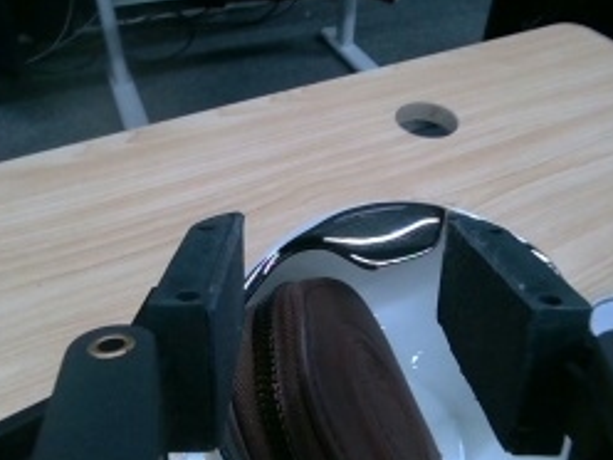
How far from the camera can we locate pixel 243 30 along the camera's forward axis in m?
2.007

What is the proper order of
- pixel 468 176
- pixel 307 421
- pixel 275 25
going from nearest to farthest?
pixel 307 421
pixel 468 176
pixel 275 25

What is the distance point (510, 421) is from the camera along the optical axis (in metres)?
0.079

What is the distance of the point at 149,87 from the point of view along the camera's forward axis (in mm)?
1699

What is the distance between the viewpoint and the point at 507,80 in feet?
1.572

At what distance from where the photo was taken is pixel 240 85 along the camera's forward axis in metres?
1.730

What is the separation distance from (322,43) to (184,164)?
1.708 m

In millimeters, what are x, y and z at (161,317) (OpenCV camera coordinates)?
(-20, 12, 73)

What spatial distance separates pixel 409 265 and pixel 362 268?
17 mm

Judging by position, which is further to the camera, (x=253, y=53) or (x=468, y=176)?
(x=253, y=53)

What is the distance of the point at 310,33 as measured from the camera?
6.587 feet

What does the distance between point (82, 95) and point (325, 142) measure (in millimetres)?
1480

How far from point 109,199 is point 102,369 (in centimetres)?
31.3

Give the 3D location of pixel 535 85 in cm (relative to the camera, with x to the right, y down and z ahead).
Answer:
(20.1, -12.8, 47.6)

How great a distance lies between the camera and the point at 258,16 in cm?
208.8

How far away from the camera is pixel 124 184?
0.365m

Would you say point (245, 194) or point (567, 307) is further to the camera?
point (245, 194)

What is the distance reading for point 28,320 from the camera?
28.4 centimetres

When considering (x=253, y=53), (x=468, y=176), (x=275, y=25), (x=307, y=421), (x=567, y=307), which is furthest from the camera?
(x=275, y=25)

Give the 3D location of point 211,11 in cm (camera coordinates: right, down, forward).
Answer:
(-37.8, -86.6, 210.5)

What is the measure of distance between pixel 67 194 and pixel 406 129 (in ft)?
0.835

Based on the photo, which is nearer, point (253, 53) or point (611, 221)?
point (611, 221)

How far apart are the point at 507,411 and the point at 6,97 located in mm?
1874
